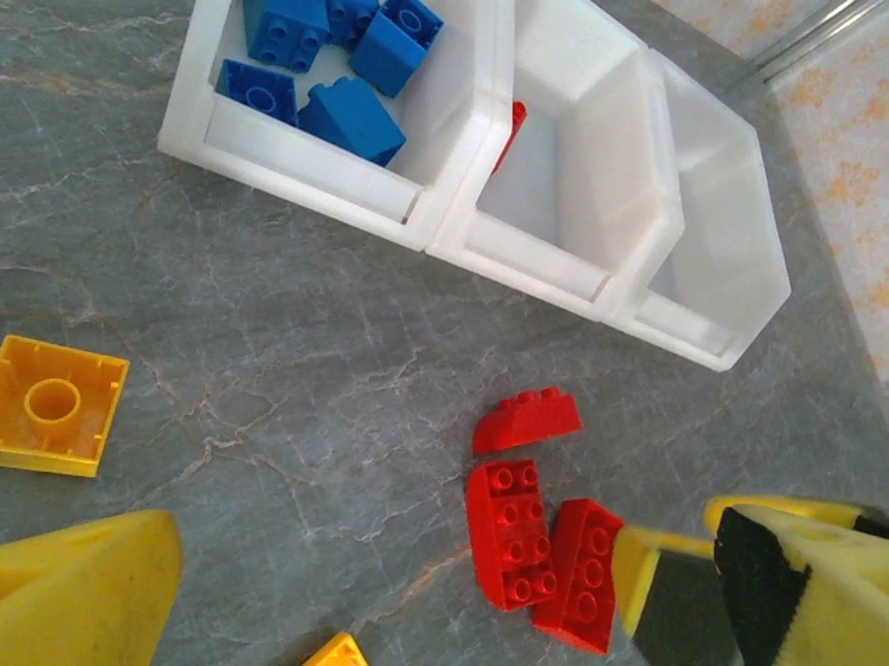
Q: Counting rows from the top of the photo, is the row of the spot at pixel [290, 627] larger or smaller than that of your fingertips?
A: larger
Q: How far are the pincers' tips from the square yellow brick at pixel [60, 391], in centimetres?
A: 12.9 centimetres
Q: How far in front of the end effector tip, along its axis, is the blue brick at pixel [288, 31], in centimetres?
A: 22.8 centimetres
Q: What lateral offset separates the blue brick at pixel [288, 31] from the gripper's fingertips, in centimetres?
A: left 7.7 centimetres
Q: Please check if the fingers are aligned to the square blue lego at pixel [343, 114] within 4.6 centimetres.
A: nope
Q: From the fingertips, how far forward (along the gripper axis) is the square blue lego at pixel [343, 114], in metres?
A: 0.204 metres
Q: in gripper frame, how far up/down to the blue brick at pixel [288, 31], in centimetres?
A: up 9.0 centimetres
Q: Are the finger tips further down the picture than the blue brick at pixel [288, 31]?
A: yep
